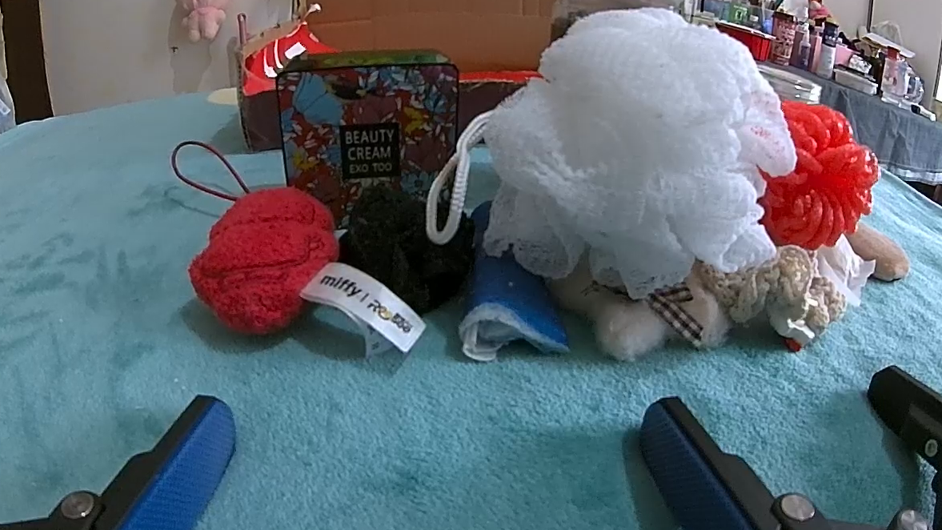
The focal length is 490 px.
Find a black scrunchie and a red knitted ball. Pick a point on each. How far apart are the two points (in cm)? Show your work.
Black scrunchie: at (403, 238), depth ≈ 14.1 cm
Red knitted ball: at (260, 260), depth ≈ 12.9 cm
Difference across the image ≈ 3.9 cm
Depth difference = 14.1 - 12.9 = 1.2 cm
Distance = √(difference across the image² + depth difference²) = √(3.9² + 1.2²) = 4.1 cm
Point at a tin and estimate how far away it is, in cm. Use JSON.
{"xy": [369, 130], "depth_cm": 18.0}
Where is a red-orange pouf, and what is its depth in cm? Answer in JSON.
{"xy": [819, 180], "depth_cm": 12.1}
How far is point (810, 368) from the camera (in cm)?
12.3
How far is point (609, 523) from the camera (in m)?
0.088
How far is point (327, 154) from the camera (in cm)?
18.3
